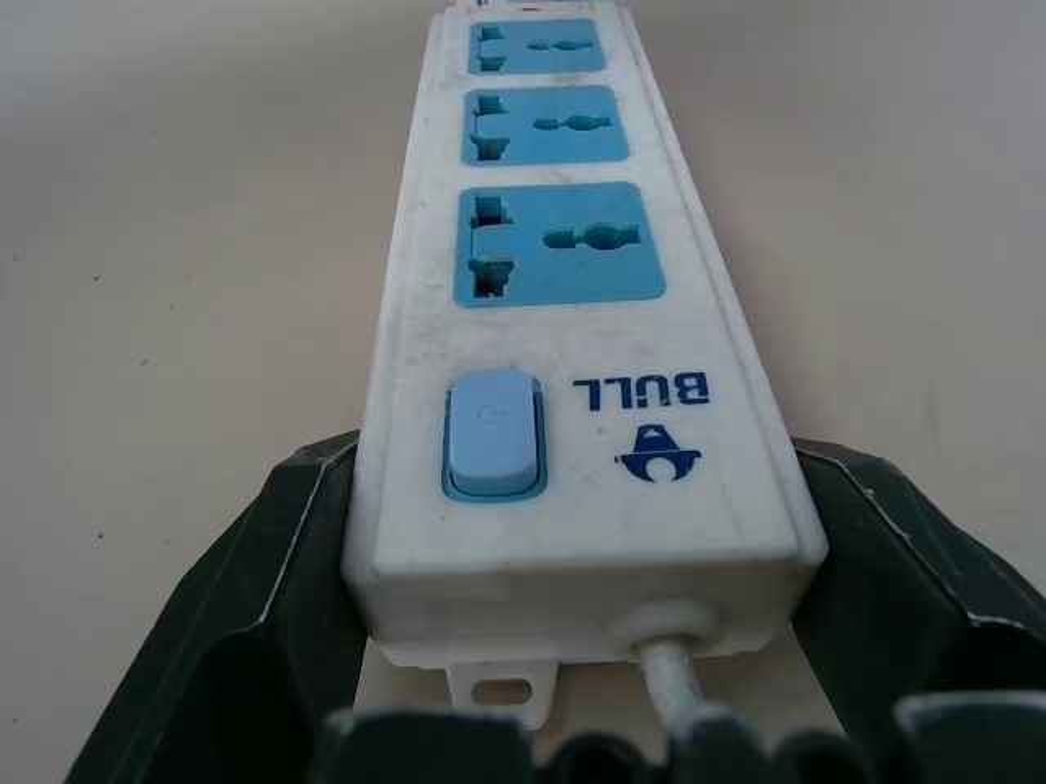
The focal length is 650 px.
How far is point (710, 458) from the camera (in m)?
0.08
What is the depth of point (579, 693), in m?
0.10
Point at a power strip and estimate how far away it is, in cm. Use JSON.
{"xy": [579, 490], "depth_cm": 7.4}
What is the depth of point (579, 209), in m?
0.11
